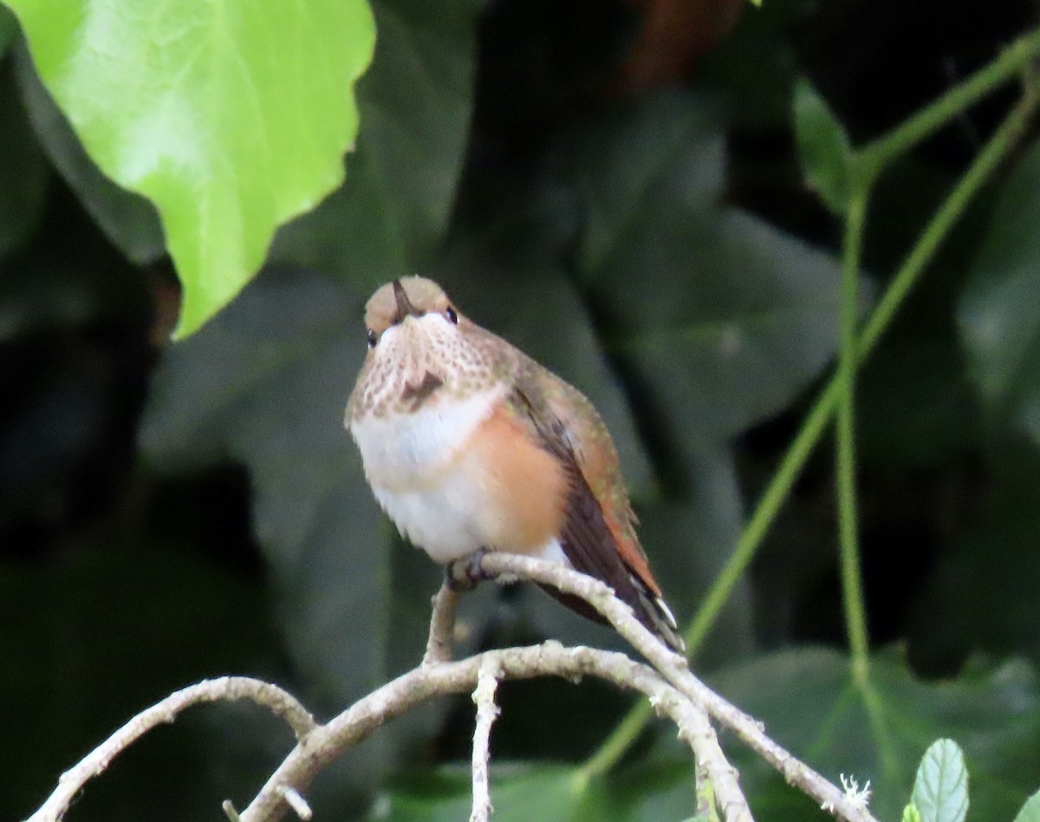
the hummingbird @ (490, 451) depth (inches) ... 11.3
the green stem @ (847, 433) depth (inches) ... 13.6
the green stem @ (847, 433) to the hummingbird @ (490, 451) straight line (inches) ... 3.2
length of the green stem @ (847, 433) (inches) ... 3.2
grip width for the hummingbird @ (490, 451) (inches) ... 1.1
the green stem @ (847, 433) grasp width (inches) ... 0.1
